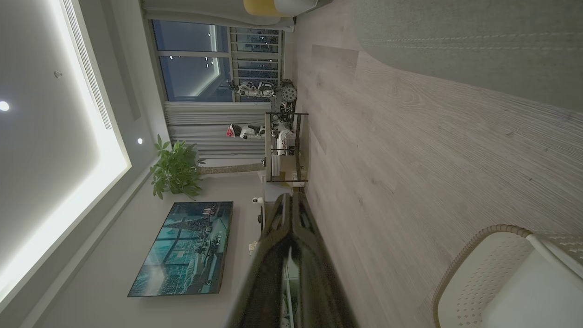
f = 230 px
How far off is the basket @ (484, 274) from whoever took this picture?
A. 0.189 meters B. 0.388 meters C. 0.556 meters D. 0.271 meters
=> B
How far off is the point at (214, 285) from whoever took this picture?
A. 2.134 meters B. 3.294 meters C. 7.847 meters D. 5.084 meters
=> A
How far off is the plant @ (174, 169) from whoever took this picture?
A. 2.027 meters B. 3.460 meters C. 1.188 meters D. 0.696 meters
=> B
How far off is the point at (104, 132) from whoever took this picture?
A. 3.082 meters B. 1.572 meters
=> A
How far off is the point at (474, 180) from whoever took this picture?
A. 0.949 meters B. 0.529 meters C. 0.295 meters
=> B
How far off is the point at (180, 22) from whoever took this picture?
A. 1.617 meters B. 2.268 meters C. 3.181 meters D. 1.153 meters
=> C
